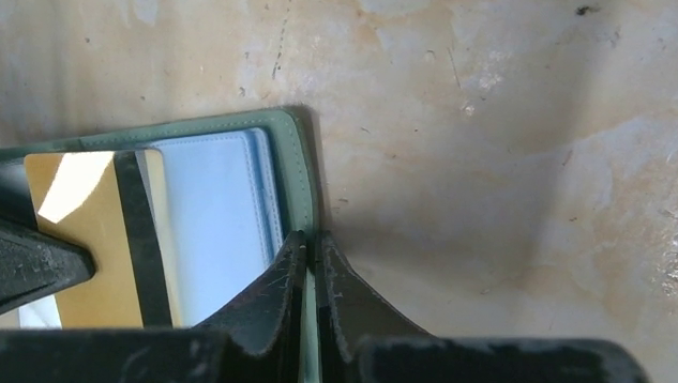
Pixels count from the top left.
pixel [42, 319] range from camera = 23 centimeters
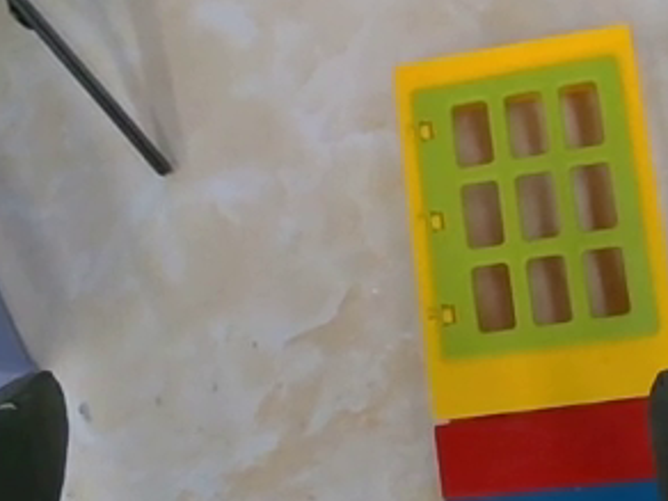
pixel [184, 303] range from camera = 31 centimeters
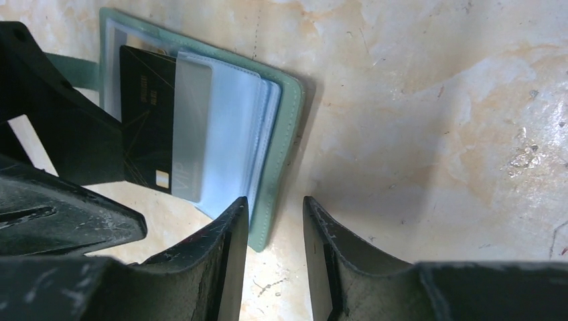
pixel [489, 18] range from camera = 10 centimeters
